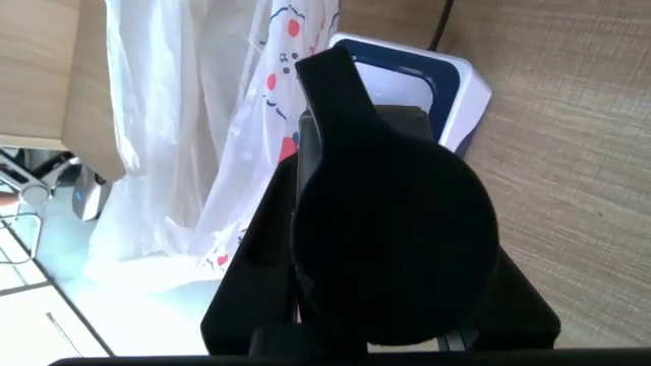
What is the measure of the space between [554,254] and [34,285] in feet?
9.89

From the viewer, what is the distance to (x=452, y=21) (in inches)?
9.05

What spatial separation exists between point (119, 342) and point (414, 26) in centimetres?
222.9

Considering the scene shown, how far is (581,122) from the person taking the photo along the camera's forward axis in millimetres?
188

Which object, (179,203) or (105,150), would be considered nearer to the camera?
(179,203)

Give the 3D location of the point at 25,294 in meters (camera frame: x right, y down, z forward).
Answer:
(-1.954, 0.745, 2.165)

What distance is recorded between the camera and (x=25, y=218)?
246.3 centimetres

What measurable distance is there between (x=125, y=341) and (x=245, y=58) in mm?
2041

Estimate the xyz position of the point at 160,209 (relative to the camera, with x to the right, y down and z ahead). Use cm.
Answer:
(-17.5, 3.1, 35.4)

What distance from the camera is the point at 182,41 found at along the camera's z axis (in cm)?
32.6

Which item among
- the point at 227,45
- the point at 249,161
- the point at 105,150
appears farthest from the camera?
the point at 105,150

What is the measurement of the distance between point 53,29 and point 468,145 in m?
0.65

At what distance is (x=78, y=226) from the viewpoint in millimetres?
2134

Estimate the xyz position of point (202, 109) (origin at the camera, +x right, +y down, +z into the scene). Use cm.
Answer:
(-12.8, -7.6, 35.2)

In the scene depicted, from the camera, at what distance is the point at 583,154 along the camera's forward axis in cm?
18.7

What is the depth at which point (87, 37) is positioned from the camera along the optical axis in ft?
1.77

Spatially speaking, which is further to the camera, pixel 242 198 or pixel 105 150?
pixel 105 150

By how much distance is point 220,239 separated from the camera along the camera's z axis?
0.26 metres

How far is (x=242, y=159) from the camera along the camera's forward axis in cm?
23.8

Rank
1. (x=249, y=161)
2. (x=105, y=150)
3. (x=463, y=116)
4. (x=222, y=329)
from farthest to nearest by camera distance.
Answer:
1. (x=105, y=150)
2. (x=249, y=161)
3. (x=463, y=116)
4. (x=222, y=329)

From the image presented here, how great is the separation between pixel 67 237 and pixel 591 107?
2.79 metres

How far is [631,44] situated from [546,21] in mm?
44
